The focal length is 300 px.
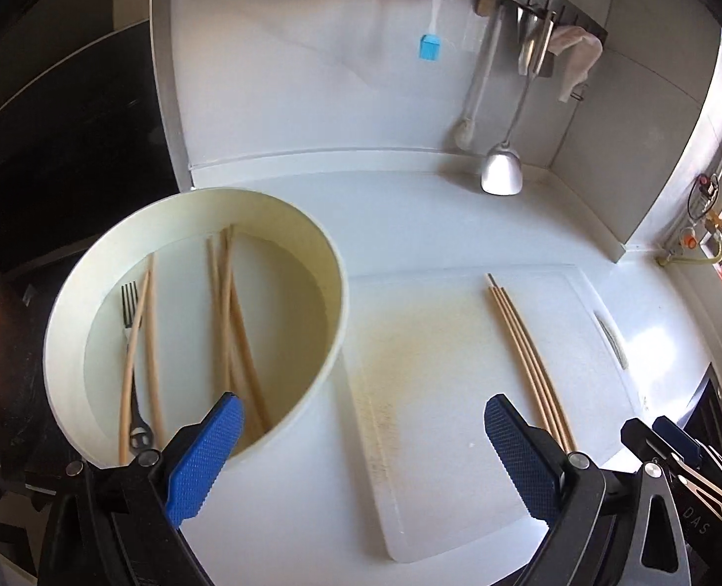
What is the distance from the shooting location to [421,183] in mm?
481

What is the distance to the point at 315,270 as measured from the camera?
287 mm

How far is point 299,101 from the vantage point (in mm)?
375

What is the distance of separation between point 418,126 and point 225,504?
1.852 feet

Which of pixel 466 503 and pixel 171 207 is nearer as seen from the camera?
pixel 466 503

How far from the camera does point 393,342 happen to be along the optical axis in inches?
10.80

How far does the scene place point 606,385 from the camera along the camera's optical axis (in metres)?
0.26

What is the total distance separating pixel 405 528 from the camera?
0.570 ft

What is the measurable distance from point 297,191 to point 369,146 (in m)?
0.15

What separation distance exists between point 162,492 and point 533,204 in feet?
2.11

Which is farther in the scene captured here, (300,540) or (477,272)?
(477,272)

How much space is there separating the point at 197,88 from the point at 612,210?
756mm

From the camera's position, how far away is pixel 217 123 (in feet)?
1.18

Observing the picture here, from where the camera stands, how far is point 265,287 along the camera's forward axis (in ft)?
0.93

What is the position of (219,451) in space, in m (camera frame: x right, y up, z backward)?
(-0.047, -0.051, -0.081)

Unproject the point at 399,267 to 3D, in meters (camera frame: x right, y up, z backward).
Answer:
(0.044, 0.029, -0.345)

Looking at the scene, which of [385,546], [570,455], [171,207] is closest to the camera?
[570,455]

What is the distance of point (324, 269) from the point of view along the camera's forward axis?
26.8 centimetres

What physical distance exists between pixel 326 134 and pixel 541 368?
1.434 feet

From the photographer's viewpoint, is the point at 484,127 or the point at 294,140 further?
the point at 484,127

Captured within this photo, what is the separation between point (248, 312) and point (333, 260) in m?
0.09

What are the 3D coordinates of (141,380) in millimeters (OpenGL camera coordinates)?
(-191, -72, -204)

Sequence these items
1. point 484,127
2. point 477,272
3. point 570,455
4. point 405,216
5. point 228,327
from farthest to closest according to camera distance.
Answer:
point 484,127
point 405,216
point 477,272
point 228,327
point 570,455
